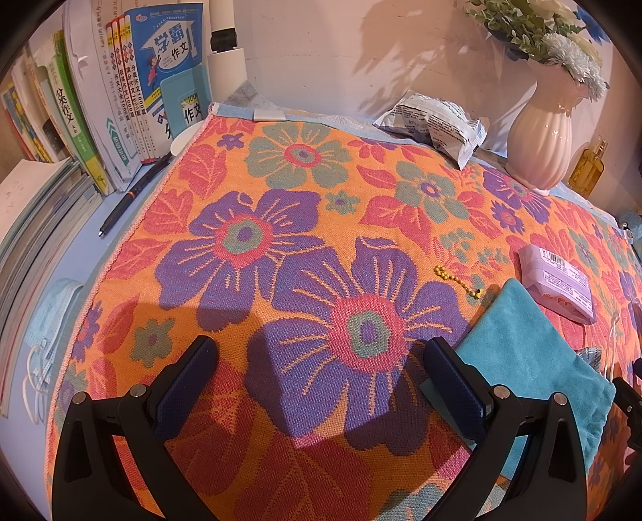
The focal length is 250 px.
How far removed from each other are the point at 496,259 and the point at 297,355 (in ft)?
0.49

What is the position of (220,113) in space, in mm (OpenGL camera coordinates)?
(-110, 173, -221)

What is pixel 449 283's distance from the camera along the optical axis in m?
0.13

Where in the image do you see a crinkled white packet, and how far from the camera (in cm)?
(433, 124), 21.0 cm

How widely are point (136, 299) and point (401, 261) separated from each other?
0.16m

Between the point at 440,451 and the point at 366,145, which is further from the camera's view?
the point at 366,145

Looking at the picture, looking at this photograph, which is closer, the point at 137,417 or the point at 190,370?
the point at 137,417

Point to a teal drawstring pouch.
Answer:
(533,360)

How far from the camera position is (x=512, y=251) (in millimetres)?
148

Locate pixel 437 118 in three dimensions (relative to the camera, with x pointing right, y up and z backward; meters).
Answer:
(0.127, 0.159, -0.204)

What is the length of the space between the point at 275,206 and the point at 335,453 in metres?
0.15

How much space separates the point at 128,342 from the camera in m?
0.10

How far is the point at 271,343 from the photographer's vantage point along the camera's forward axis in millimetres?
110

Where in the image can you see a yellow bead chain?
[458, 278]

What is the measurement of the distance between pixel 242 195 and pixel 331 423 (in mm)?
159

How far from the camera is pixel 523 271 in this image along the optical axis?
0.428 feet

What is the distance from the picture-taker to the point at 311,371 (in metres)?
0.10

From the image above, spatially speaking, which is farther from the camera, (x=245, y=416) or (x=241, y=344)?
(x=241, y=344)

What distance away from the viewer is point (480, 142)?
0.663 feet

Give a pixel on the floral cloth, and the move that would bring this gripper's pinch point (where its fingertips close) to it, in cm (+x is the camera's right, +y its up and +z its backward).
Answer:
[280, 224], offset (-2.4, 6.3, -2.6)

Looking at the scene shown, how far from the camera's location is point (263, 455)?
78mm

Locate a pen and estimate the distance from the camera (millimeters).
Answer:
(133,196), 193 millimeters
